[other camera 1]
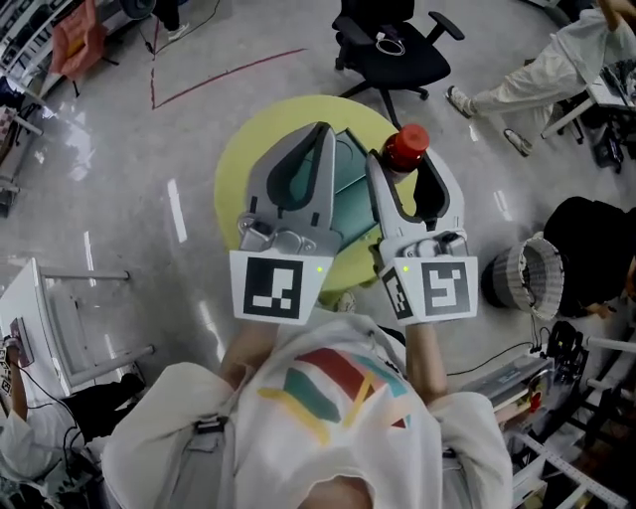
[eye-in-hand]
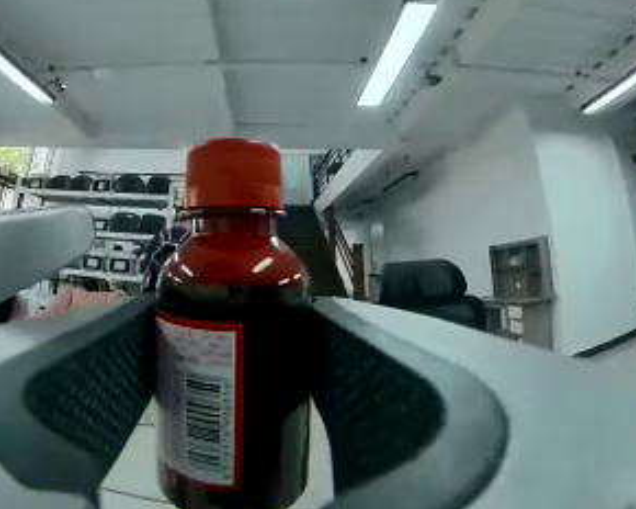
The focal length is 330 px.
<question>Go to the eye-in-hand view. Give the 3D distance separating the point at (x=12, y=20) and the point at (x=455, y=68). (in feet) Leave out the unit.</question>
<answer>12</answer>
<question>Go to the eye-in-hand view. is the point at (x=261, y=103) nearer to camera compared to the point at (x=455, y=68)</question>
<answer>No</answer>
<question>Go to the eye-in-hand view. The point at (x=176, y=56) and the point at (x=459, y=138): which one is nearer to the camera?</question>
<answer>point at (x=176, y=56)</answer>
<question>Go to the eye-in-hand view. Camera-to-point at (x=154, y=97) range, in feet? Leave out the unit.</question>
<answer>9</answer>
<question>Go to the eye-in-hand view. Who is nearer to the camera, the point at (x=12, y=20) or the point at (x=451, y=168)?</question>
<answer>point at (x=12, y=20)</answer>
